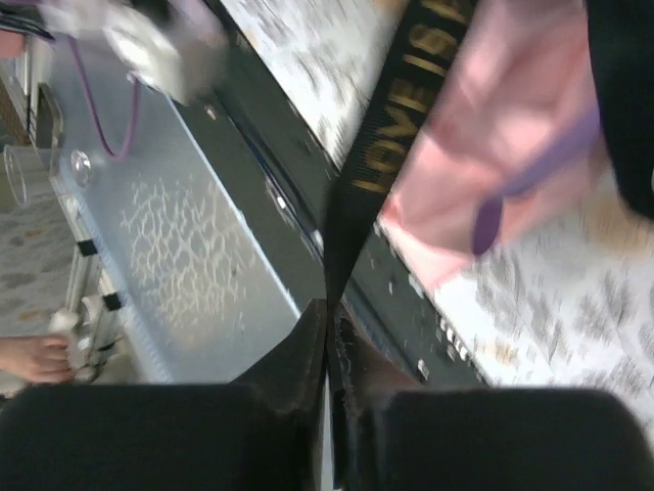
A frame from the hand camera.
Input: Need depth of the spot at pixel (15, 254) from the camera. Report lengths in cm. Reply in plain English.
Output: From the lens, the spot at pixel (15, 254) is about 197.9 centimetres away.
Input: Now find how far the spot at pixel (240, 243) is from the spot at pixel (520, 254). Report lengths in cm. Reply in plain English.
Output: The segment joining the spot at pixel (520, 254) and the spot at pixel (240, 243) has a length of 26.5 centimetres.
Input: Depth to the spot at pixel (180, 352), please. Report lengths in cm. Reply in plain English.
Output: The spot at pixel (180, 352) appears at a camera distance of 58.0 centimetres.
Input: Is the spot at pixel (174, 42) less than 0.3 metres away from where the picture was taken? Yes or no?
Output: yes
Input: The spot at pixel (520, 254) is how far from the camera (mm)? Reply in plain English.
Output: From where the picture was taken, the spot at pixel (520, 254) is about 243 millimetres away.
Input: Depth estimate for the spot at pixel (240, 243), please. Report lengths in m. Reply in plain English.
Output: The spot at pixel (240, 243) is at a depth of 0.428 metres.
